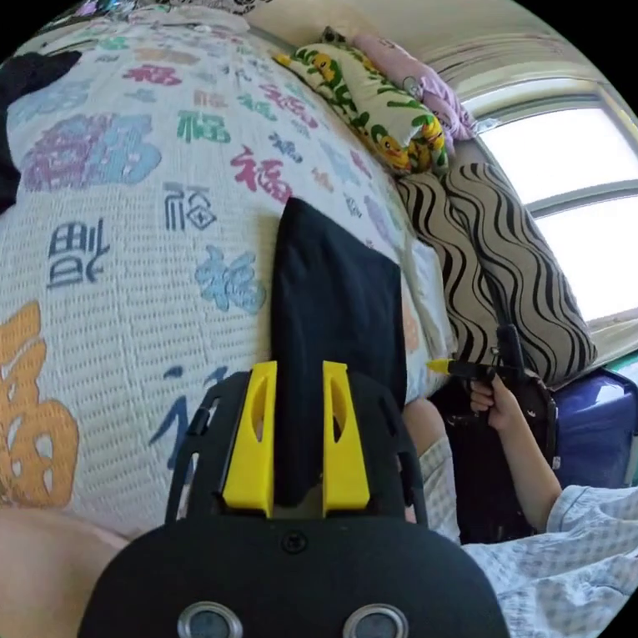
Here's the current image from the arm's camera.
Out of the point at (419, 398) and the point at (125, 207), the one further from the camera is the point at (419, 398).
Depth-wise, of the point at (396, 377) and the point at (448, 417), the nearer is the point at (396, 377).
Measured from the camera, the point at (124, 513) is 4.0 inches away.
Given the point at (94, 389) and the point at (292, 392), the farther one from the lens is the point at (292, 392).
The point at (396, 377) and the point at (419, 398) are 5.6 inches apart.
